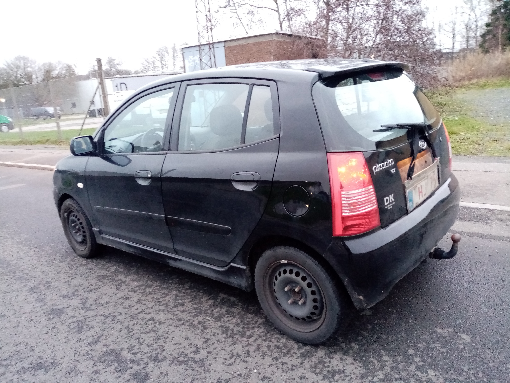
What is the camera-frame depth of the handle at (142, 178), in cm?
260.5
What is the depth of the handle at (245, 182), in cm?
199.7
